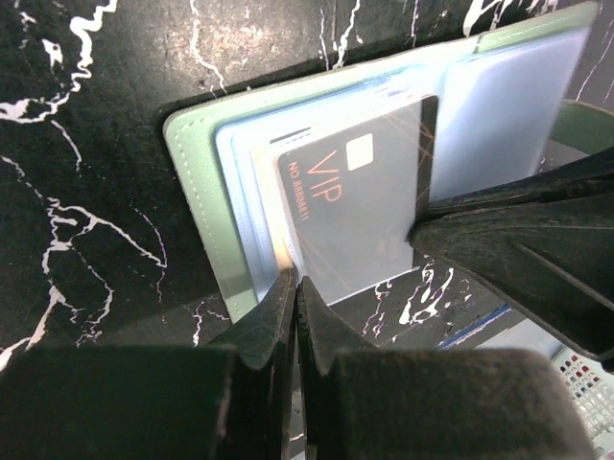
Prompt: Should the hand be moved left or right to match up with the grey credit card? Use a full sentence.
Response: Compared with the jaws, the grey credit card is off to the right.

Prompt: distance from camera to the grey credit card in millimeters? Use a full sentence.
Response: The depth at the grey credit card is 131 mm.

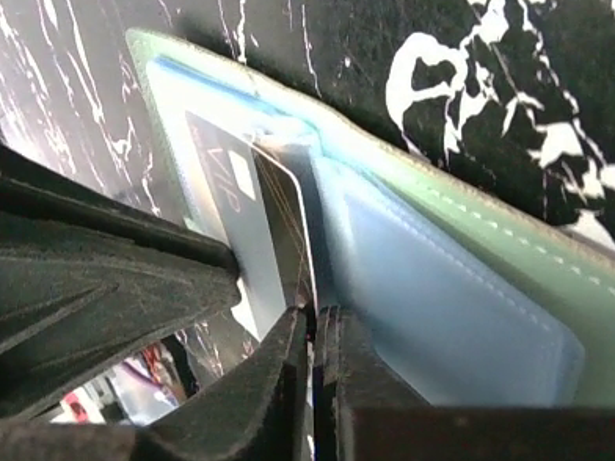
Prompt: Should the hand be moved left or right to match up with the grey credit card at (256,195)? Use a full sentence.
Response: Compared with the jaws, the grey credit card at (256,195) is off to the left.

Prompt: distance from camera to the grey credit card at (256,195) in millimeters? Use a full sentence.
Response: The depth at the grey credit card at (256,195) is 148 mm.

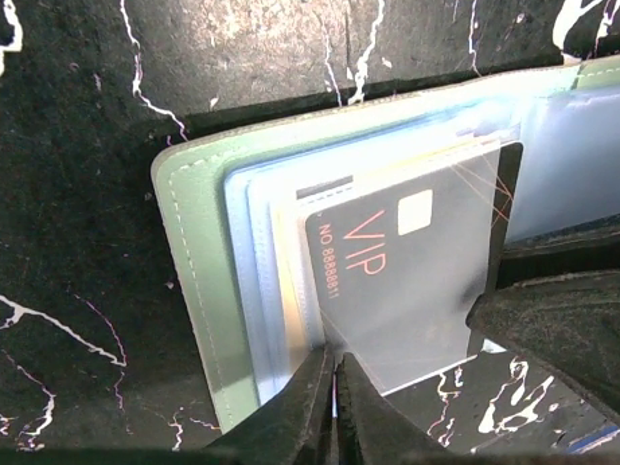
Prompt: Should the hand be moved left or right to match up with the grey credit card? Use a full sentence.
Response: Compared with the jaws, the grey credit card is off to the right.

Prompt: distance from camera to the grey credit card in millimeters? Use a full sentence.
Response: The depth at the grey credit card is 130 mm.

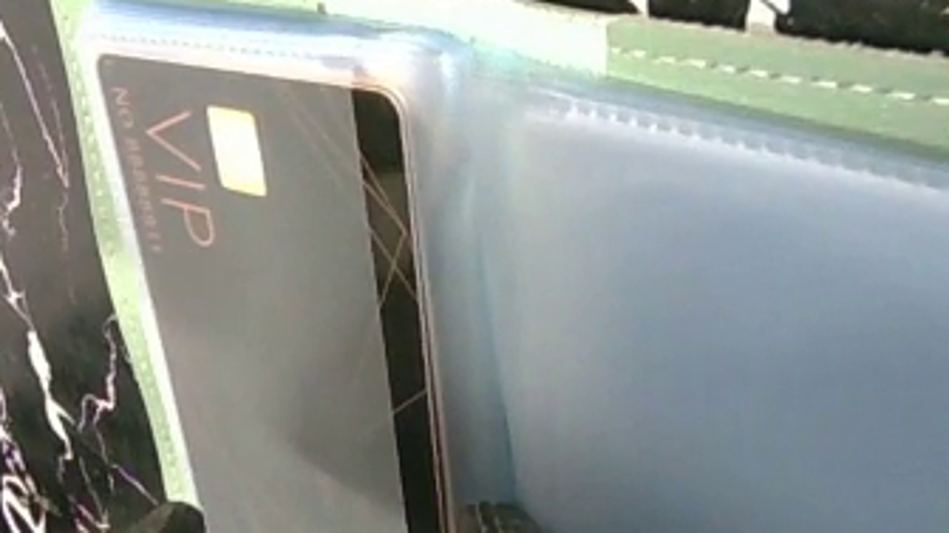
Prompt: distance from camera to the black VIP card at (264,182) in millimeters? Use a full sentence.
Response: The depth at the black VIP card is 140 mm.

